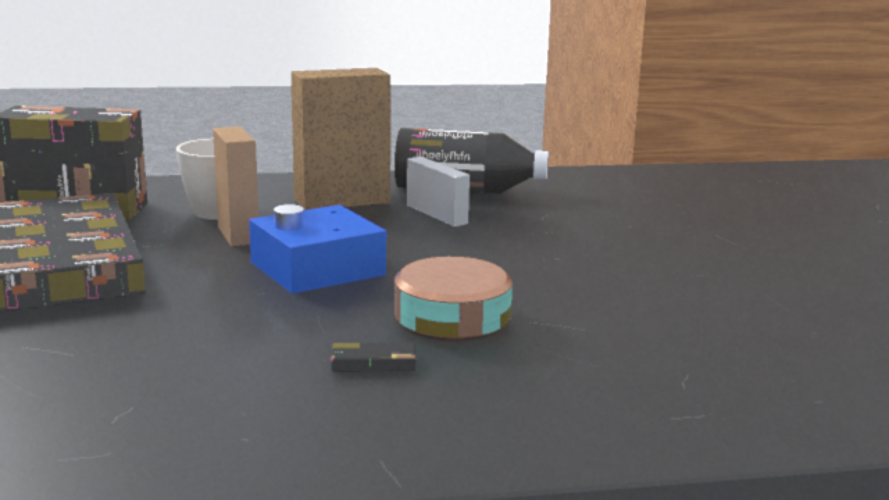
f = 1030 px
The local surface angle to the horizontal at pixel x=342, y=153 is 90°.
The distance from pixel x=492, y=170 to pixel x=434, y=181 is 8.5 centimeters.
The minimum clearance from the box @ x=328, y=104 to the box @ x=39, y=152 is 14.2 centimeters.
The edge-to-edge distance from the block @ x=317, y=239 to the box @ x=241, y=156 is 3.9 centimeters.
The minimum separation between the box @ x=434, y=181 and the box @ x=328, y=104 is 1.9 centimeters.
